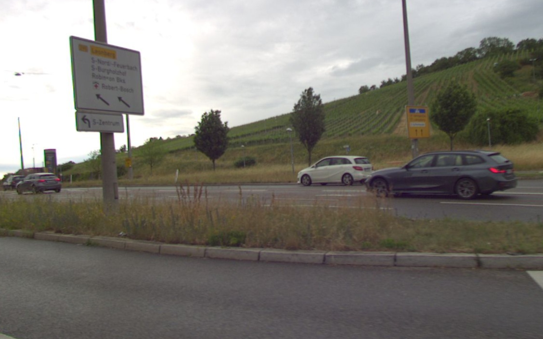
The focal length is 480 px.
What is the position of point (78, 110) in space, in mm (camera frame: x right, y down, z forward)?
(-4747, -1422, 11797)

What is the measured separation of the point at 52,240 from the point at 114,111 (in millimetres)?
3759

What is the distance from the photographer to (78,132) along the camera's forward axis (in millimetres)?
11748

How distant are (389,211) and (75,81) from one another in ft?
26.8

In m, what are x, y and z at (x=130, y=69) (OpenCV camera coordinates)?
(-3.95, -2.73, 13.35)

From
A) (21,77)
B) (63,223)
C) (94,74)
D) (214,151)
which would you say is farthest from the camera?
(214,151)

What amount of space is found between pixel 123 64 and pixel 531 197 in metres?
12.2

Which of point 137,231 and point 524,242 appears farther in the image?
point 137,231

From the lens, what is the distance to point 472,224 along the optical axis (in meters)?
8.81

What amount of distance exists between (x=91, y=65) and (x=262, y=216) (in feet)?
20.4

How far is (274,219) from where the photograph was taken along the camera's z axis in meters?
8.57

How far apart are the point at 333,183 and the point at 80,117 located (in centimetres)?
1549

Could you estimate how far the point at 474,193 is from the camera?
13869 mm

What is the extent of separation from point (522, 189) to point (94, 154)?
6410 cm

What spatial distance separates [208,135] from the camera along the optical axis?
164 feet

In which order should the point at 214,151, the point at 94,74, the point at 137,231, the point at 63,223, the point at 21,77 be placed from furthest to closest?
1. the point at 214,151
2. the point at 21,77
3. the point at 94,74
4. the point at 63,223
5. the point at 137,231

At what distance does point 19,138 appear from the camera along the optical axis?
7697cm

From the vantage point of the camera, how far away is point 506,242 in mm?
6936

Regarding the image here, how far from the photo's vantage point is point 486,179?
13.5 m

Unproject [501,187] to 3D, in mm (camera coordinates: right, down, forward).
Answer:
(6388, 480, 13334)

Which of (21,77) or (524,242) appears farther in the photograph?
(21,77)

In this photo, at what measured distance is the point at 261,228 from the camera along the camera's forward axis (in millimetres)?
8133

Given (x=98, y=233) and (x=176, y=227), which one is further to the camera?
(x=98, y=233)
